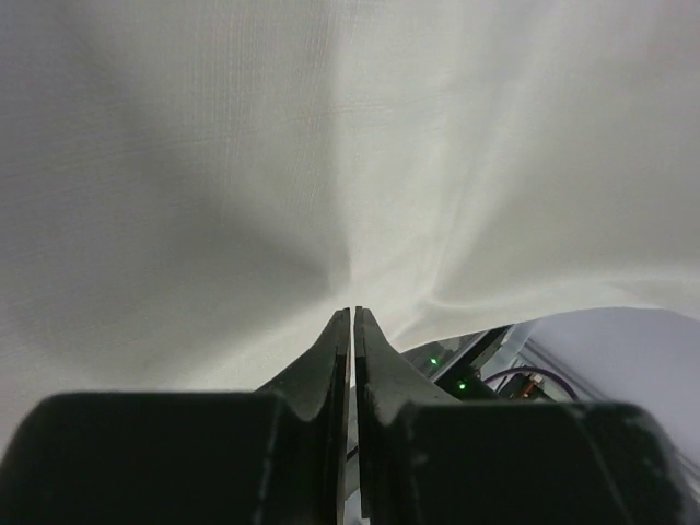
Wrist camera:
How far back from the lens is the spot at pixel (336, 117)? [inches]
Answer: Looks like 4.5 in.
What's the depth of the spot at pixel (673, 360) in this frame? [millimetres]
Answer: About 582 mm.
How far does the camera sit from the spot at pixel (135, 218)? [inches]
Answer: Its depth is about 3.5 in.
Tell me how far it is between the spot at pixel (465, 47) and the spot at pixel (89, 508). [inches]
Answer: Just about 5.6 in.
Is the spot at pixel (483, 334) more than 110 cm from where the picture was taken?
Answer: no
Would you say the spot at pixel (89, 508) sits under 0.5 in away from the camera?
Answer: no
